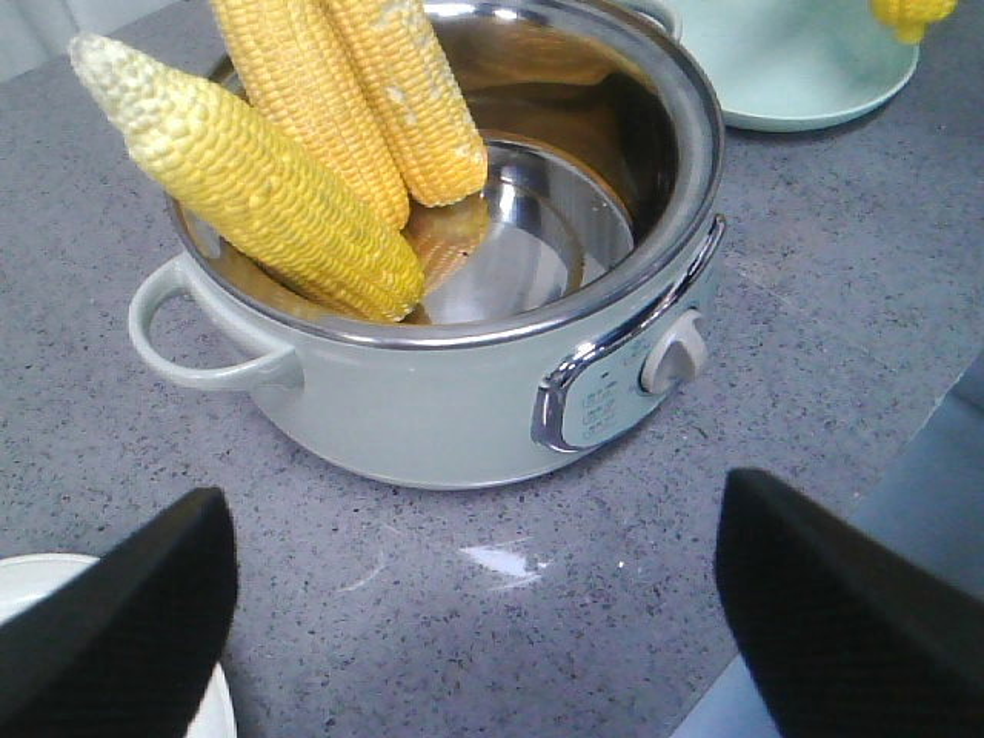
The vertical direction in the picture that takes the cream plate located at (28, 577) to the cob is up.
In this shot, the vertical image direction of the cream plate located at (28, 577) with respect to the corn is down.
Since the cob won't move, the pot located at (561, 334) must go to the left in the image to meet it.
the way the cream plate located at (28, 577) has to move sideways to be horizontally centred in the shot: right.
direction to move the corn to reach the pot located at (561, 334), left or right: right
The vertical direction in the picture that takes the pot located at (561, 334) to the cream plate located at (28, 577) is down.
